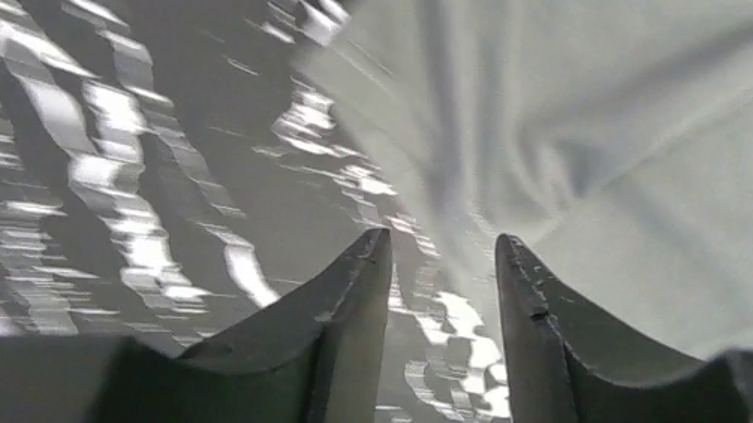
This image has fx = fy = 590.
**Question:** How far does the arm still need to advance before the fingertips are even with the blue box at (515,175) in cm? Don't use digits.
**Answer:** not in the image

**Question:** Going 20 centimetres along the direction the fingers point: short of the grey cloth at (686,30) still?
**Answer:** no

